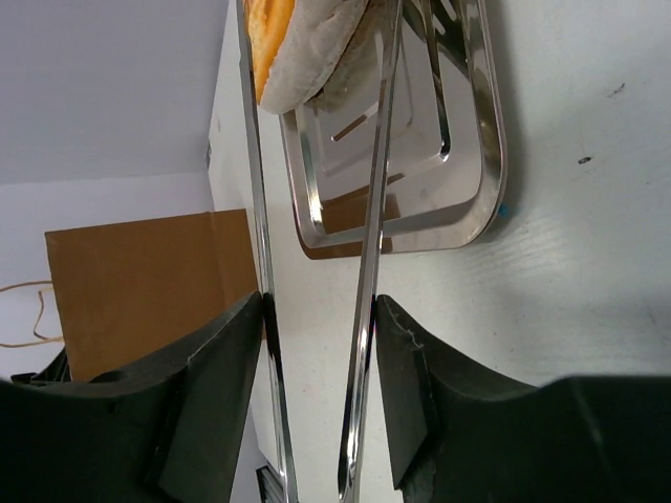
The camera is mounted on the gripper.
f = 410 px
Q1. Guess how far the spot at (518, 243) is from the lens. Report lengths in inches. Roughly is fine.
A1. Looks like 6 inches.

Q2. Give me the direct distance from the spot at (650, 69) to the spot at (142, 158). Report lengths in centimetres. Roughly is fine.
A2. That's roughly 99 centimetres.

